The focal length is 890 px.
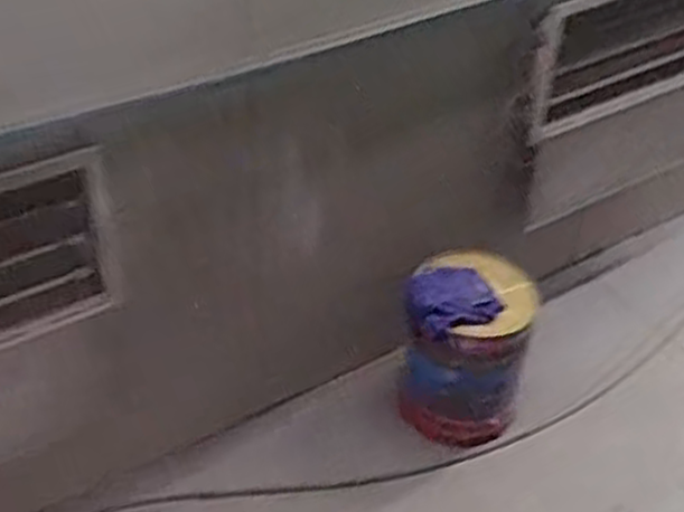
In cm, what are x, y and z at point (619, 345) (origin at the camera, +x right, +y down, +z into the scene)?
(65.4, 21.2, 210.4)

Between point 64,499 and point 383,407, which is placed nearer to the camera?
point 64,499

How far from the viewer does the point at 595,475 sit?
1808 mm

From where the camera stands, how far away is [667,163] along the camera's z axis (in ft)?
6.876

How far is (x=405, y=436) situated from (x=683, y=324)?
2.607ft

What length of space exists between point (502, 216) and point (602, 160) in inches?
9.91

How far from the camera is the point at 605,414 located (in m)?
1.969

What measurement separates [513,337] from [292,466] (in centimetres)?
51.3

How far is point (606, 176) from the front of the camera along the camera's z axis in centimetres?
195.9

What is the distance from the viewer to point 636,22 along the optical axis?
1688 millimetres

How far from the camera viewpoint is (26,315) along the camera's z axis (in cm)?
128.0

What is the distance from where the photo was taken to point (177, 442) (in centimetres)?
183.5

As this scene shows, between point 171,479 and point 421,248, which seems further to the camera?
point 421,248

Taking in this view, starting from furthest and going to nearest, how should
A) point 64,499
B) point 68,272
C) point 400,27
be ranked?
point 64,499, point 400,27, point 68,272

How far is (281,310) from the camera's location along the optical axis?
6.067ft

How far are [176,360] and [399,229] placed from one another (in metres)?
0.532

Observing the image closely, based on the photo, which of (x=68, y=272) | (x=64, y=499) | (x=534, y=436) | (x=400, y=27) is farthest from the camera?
(x=534, y=436)

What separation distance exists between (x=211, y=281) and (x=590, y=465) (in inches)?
33.67

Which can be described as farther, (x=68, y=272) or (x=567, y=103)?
(x=567, y=103)

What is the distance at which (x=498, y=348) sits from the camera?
1.700 metres

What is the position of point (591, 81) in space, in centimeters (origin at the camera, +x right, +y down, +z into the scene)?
(48.7, -34.2, 174.5)

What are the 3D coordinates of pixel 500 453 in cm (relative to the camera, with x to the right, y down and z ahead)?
(32.8, 40.8, 184.4)

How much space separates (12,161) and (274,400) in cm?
89.2
